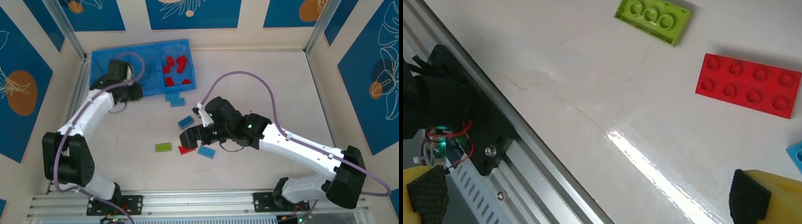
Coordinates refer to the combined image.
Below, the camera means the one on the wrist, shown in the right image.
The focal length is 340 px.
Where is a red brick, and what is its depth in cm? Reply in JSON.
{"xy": [750, 84], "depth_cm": 23.3}
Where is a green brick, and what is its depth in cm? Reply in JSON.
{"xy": [655, 16], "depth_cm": 29.3}
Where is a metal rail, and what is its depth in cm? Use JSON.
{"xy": [534, 175], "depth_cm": 36.0}
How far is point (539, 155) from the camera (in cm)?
36.0
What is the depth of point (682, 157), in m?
0.27
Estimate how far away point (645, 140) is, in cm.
29.2
